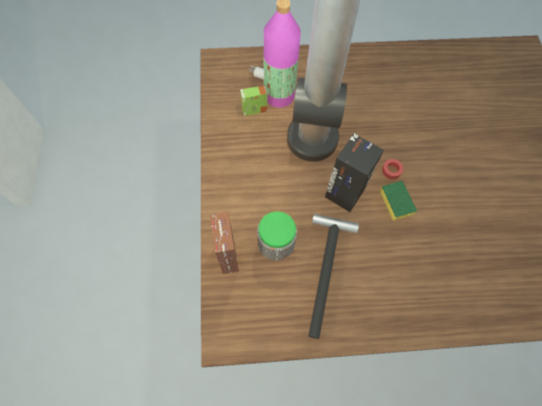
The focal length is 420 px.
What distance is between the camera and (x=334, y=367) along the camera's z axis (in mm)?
1781

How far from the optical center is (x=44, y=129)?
2.252 m

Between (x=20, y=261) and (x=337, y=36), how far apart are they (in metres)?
1.836

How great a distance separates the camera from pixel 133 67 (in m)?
2.434

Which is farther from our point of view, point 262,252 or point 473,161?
point 473,161

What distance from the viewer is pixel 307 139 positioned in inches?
42.06

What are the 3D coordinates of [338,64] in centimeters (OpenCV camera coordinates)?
(13.6, -27.8, 84.0)

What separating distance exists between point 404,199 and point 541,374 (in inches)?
52.43

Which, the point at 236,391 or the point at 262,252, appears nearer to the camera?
the point at 262,252

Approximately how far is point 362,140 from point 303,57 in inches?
18.73

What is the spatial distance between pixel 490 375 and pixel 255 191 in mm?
1423

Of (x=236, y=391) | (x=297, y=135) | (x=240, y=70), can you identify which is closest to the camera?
(x=297, y=135)

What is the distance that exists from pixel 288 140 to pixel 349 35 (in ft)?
1.213

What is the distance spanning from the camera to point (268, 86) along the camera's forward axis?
1.123 m

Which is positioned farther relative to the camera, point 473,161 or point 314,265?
point 473,161

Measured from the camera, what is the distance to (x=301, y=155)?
1.091 m

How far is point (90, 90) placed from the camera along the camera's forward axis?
2.361 meters

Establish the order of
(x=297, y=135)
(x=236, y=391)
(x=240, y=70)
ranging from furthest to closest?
(x=236, y=391) → (x=240, y=70) → (x=297, y=135)

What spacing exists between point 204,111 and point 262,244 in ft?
1.495

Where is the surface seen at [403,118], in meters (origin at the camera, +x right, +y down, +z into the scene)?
(0.372, -0.236, 1.171)

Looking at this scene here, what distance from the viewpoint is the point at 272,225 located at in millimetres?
927

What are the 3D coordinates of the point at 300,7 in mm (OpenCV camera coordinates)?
(186, -1239, 2648)

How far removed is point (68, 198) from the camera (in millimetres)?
2090
